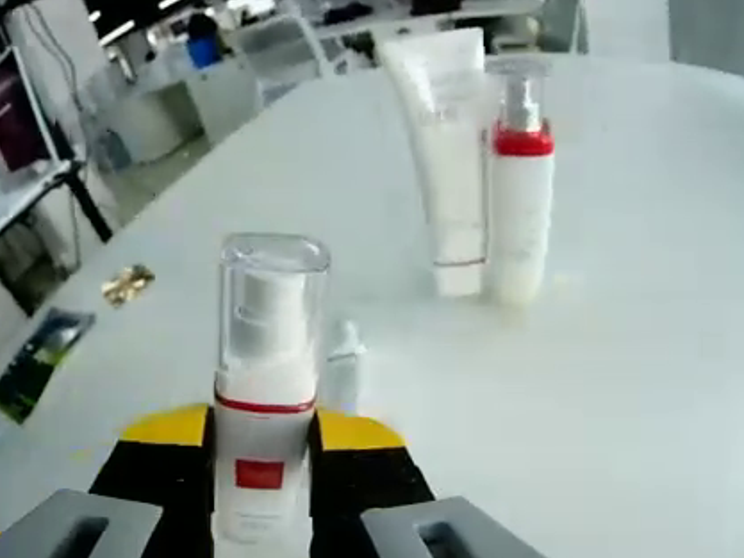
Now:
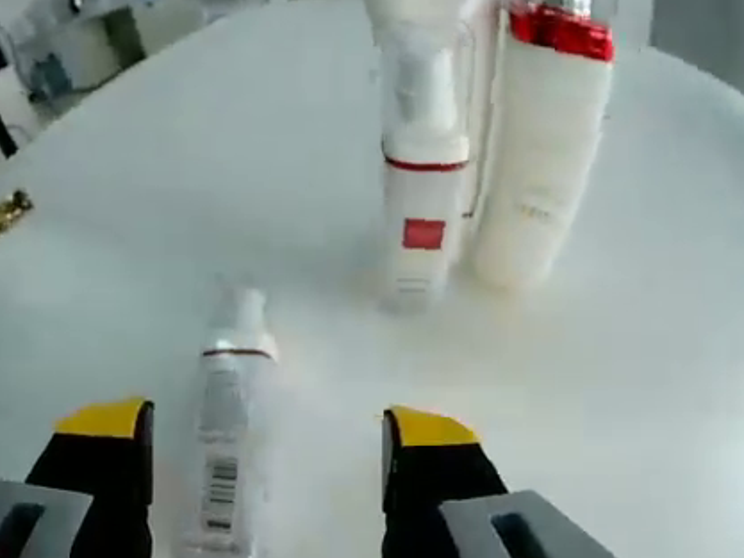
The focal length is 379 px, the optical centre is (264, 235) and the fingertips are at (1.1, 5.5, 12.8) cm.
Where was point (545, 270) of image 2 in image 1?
[533, 291]
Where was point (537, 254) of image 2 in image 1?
[527, 281]
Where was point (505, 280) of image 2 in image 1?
[508, 300]
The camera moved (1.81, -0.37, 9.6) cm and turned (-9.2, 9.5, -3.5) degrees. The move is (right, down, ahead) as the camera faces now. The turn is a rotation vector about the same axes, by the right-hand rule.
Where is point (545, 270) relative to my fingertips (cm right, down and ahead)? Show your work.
Match in image 1: (533, 291)
Lens distortion: too large to triangulate
Estimated depth ~ 14.0 cm
Right of the camera ~ 13.0 cm
Down from the camera ~ 1.6 cm
Offset = (right, down, depth) - fingertips = (13.0, 1.6, 14.0) - (1.1, 5.5, 12.8) = (11.9, -3.9, 1.2) cm
If I closed now, would that point be between the fingertips? no
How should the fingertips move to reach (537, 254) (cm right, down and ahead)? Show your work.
Match in image 1: (527, 281)
Lens distortion: too large to triangulate
Estimated depth ~ 13.4 cm
Right of the camera ~ 12.0 cm
Down from the camera ~ 0.8 cm
Offset = (right, down, depth) - fingertips = (12.0, 0.8, 13.4) - (1.1, 5.5, 12.8) = (10.9, -4.7, 0.6) cm
If I closed now, would that point be between the fingertips? no
